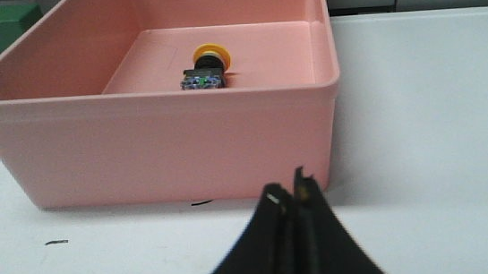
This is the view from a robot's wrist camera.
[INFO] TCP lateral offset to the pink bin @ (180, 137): left: 7.1 centimeters
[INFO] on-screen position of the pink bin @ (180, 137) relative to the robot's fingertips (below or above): above
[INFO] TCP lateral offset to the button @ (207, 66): left: 8.1 centimeters
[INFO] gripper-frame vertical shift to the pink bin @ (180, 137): down: 5.4 centimeters
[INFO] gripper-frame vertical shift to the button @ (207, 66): down: 5.5 centimeters
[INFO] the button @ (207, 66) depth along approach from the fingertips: 31.7 centimeters
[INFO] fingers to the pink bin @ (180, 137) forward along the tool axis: 15.9 centimeters
